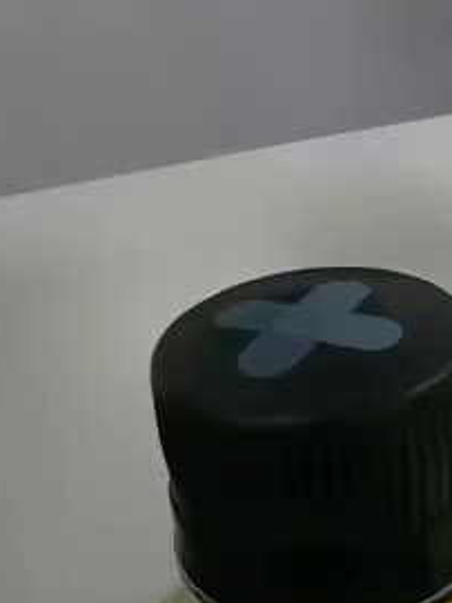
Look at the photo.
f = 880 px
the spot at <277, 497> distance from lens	7.0 cm
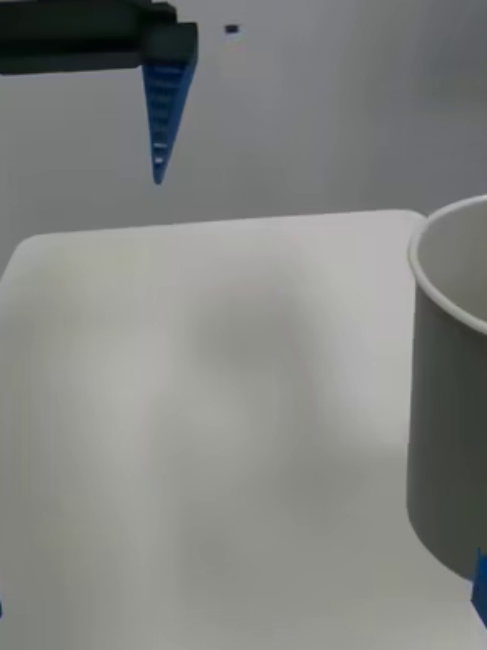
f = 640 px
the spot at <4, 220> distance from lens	181.6 cm
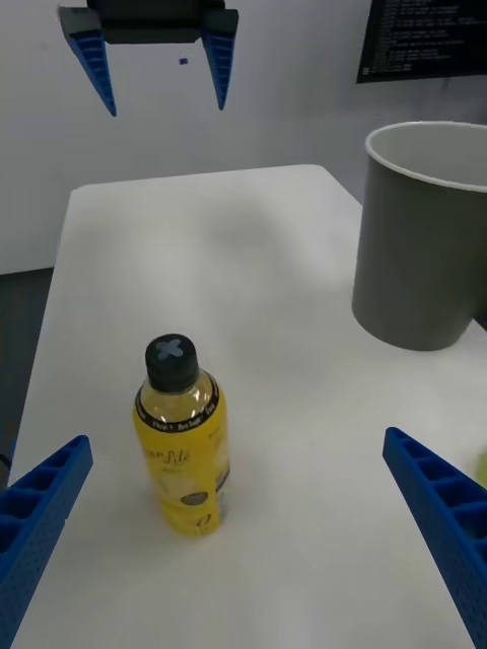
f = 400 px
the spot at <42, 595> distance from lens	31.0 cm
